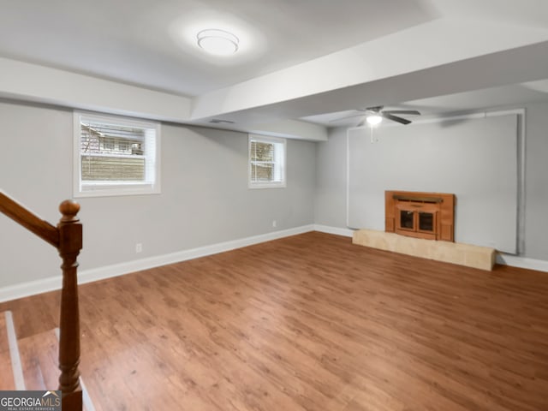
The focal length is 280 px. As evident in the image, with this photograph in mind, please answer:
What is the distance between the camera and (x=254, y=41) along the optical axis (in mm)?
2365

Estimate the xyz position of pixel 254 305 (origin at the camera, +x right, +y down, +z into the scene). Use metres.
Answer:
(-0.21, 1.09, 3.09)

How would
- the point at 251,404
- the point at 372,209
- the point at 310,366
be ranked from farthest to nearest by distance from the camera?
the point at 372,209 > the point at 310,366 > the point at 251,404

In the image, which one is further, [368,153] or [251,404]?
[368,153]

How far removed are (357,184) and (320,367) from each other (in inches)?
184

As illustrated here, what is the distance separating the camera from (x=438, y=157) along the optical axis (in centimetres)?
501

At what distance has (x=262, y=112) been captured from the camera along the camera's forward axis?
3.61 meters

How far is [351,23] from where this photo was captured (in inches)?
82.4

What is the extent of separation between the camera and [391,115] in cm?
420

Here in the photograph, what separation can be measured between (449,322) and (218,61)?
3.36m

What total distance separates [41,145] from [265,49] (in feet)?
9.37

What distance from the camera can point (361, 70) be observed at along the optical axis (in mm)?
2424

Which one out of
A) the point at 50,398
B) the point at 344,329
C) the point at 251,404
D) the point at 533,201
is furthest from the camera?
the point at 533,201

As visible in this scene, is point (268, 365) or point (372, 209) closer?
point (268, 365)

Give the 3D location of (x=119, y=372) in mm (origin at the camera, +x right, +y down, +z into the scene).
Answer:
(-1094, 1185, 2006)

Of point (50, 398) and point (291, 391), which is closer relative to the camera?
point (50, 398)

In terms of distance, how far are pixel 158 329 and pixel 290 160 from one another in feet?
15.2

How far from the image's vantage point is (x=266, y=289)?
3.50m

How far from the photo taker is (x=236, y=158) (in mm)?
5371

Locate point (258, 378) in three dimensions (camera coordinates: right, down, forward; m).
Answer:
(-0.11, 1.20, 1.97)

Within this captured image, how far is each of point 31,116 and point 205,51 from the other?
2307mm

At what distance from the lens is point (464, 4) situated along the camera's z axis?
169 centimetres

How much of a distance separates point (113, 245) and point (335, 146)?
4899 mm
